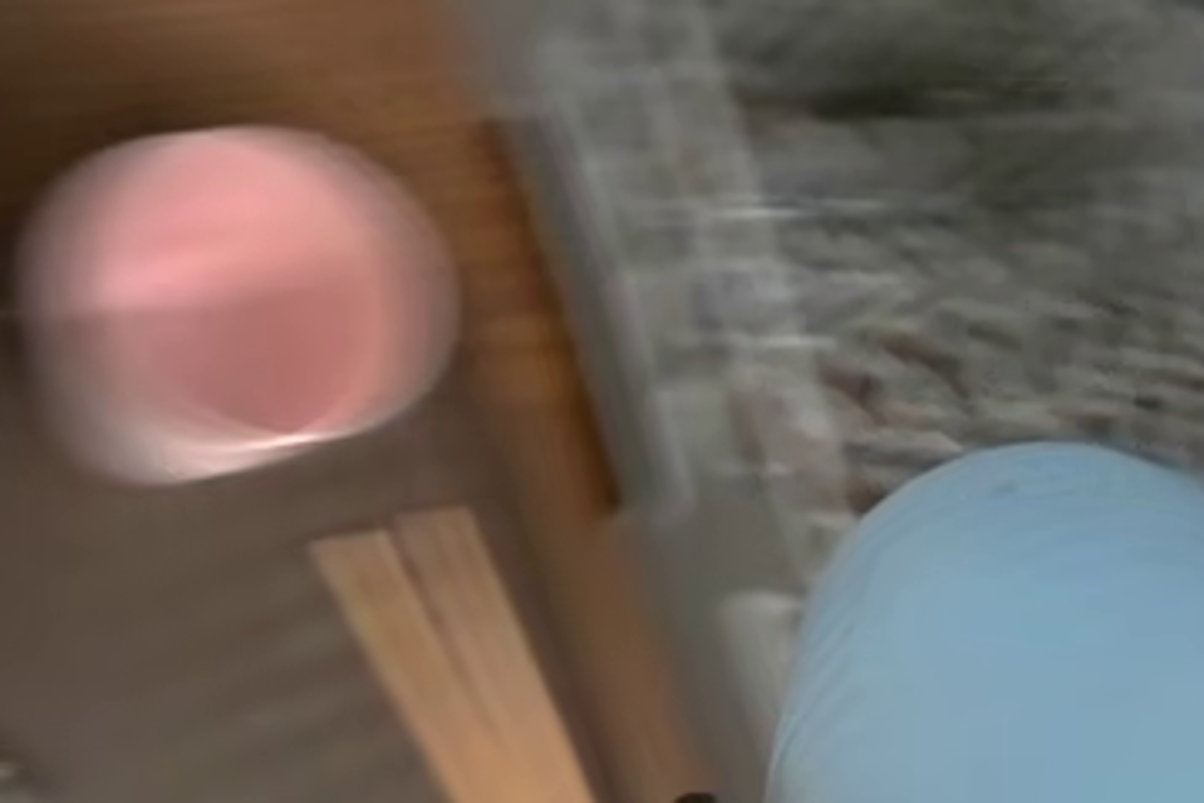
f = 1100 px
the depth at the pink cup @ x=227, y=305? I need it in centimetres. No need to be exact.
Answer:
About 26 centimetres from the camera.
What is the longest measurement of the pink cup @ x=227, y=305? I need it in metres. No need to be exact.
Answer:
Best guess, 0.13 metres.
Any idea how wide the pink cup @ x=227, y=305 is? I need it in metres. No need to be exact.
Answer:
About 0.08 metres across.
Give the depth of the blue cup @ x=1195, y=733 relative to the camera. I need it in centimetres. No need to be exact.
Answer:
6 centimetres, roughly.
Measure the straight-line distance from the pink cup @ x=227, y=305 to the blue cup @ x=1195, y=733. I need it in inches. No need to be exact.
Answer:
Roughly 10 inches.
